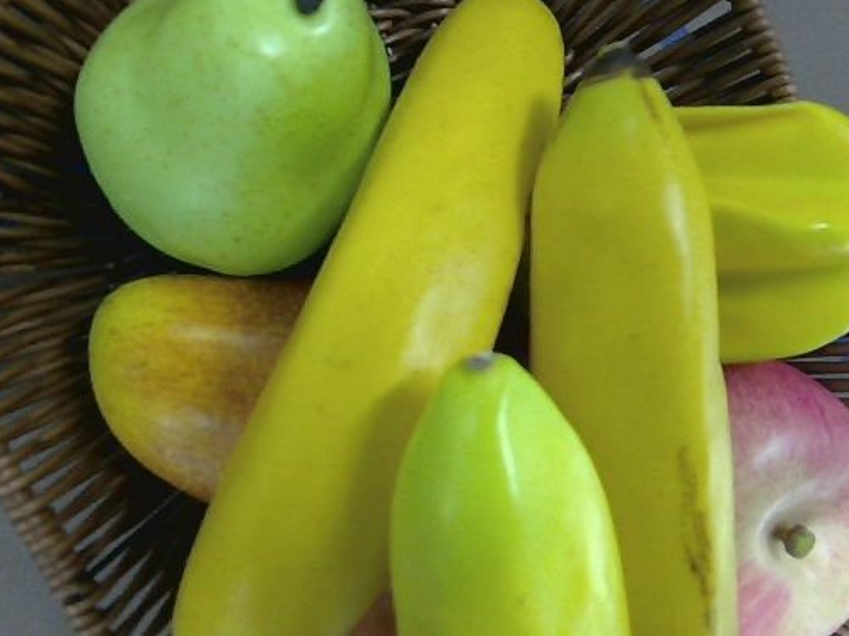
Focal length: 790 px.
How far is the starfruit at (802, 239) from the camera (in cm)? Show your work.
True size ≈ 5.9 cm
Opposite edges: (778, 104), (821, 346)
Size in the image = √((821 − 778)² + (346 − 104)²) = 246 px
Distance from the camera = focal length × true size ÷ size in the image = 790 × 5.9 ÷ 246 = 18.9 cm
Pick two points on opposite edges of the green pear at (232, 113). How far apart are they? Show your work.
True size ≈ 6.9 cm
Opposite edges: (92, 172), (384, 50)
Size in the image = √((384 − 92)² + (172 − 50)²) = 316 px
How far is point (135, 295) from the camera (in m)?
0.182
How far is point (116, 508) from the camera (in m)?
0.197
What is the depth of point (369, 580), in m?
0.145
